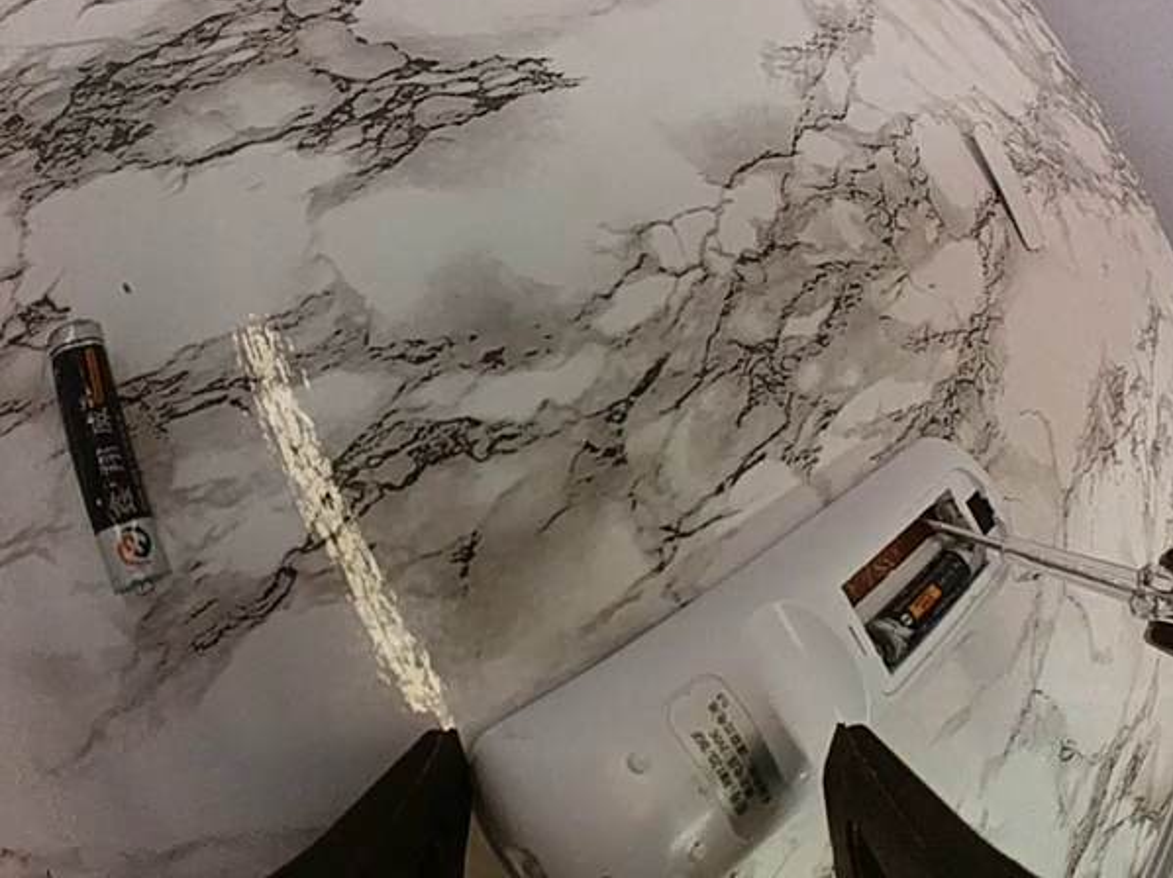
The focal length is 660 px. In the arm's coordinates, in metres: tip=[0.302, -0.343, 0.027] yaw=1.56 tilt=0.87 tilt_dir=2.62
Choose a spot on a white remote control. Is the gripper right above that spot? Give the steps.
White remote control: pixel (687, 724)
Going straight down, the gripper lands at: (647, 765)
Gap right in the picture: about 0.006 m
Gap up in the picture: about 0.006 m
Picture right, in the arm's axes = (cos(yaw), sin(yaw)) = (cos(1.56), sin(1.56)) = (0.011, 1.000)
Picture up, in the arm's axes = (-sin(yaw), cos(yaw)) = (-1.000, 0.011)
Move = gap right * picture right + gap up * picture up = 0.006 * (0.011, 1.000) + 0.006 * (-1.000, 0.011) = (-0.006, 0.006) m
Goal = tip + move = (0.302, -0.343) + (-0.006, 0.006) = (0.296, -0.337) m
Length of the move = sqrt((-0.006)^2 + 0.006^2) = 0.008 m
Lined up (within 0.02 m)? 0.008 < 0.02, so yes
